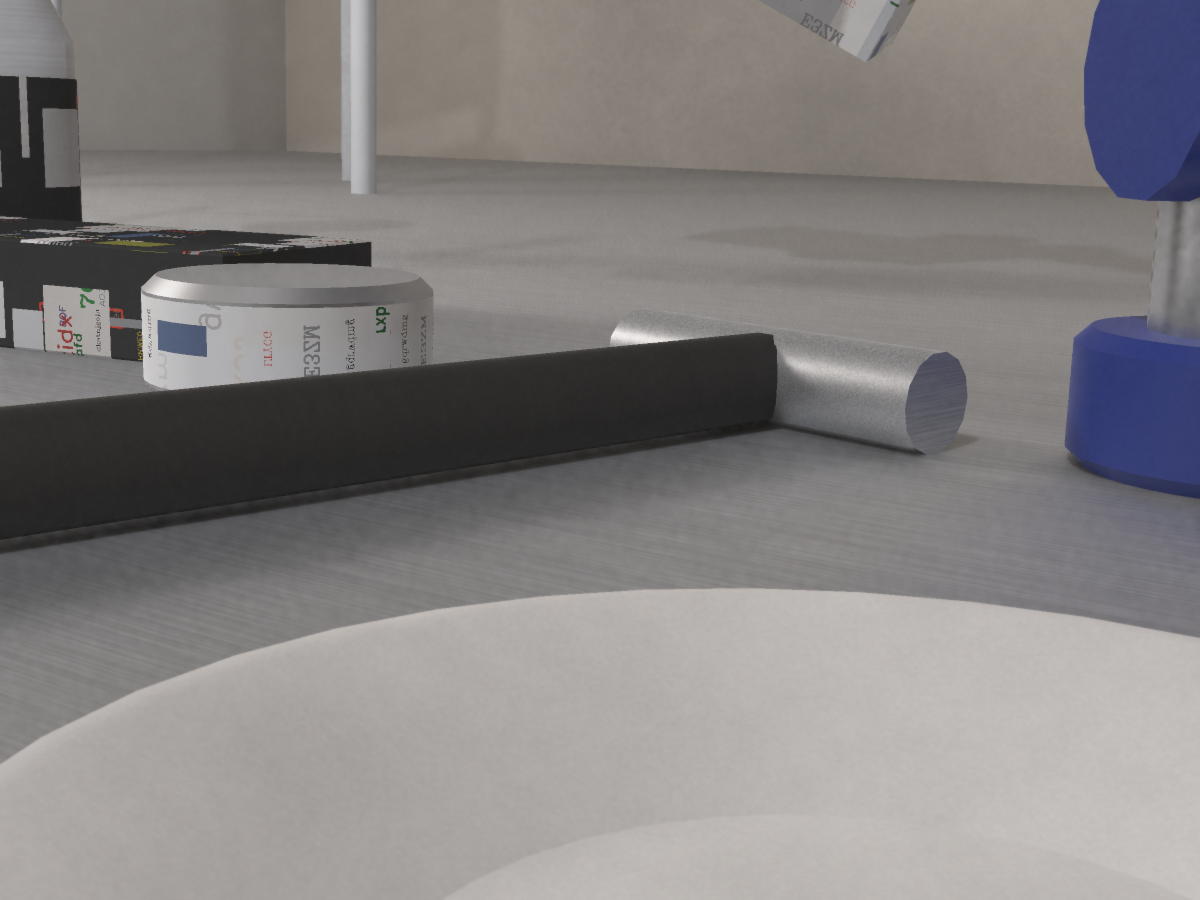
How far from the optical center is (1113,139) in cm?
39.0

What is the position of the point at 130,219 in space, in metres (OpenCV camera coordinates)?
(-0.363, -0.178, 1.234)

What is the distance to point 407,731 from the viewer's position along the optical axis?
0.180m

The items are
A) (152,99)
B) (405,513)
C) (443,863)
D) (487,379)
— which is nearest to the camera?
(443,863)

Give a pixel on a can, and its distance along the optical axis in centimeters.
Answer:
[281,322], 43.4 centimeters

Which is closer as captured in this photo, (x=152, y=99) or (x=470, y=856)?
(x=470, y=856)

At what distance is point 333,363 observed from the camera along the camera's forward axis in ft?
1.444

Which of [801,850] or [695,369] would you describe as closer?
[801,850]

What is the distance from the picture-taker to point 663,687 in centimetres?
19.7

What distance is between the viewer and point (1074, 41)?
280.6cm

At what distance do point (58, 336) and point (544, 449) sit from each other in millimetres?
234

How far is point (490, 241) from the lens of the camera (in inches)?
43.67

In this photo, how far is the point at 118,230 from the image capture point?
0.595 metres

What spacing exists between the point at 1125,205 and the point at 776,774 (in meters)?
1.981

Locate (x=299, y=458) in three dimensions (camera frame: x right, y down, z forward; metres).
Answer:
(-0.063, 0.002, 0.333)

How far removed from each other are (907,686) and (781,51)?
3056 mm

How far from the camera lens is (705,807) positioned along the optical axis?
18.2 centimetres

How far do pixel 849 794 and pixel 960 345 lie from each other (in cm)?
46.4
